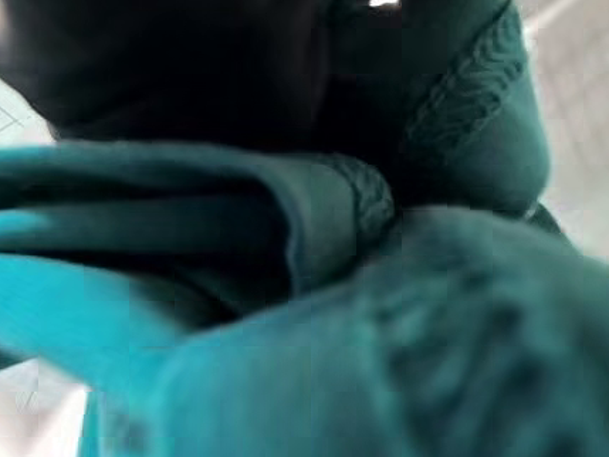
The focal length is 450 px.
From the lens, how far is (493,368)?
6.3 centimetres

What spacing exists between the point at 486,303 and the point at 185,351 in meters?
0.043

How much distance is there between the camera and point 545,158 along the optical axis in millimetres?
76

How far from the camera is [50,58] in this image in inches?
2.66

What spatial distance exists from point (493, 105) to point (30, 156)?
0.073 m

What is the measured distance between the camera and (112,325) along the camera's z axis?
64 mm

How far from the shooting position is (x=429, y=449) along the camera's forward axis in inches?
2.43

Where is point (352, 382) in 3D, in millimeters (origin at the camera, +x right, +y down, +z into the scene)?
(7, 22, 64)

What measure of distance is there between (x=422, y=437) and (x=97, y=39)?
72 millimetres

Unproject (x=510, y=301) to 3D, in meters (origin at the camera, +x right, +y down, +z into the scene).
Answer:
(0.028, 0.010, 0.063)

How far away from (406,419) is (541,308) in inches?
0.94

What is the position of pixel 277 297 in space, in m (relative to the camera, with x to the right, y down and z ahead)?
(-0.005, 0.012, 0.075)

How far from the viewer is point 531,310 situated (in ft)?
0.201

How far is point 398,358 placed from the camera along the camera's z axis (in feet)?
0.222

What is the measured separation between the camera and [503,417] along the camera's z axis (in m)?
0.062

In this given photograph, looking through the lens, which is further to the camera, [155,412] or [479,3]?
[479,3]

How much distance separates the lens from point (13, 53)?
0.224ft

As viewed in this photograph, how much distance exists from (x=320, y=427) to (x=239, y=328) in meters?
0.017

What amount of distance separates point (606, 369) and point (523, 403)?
0.011 metres
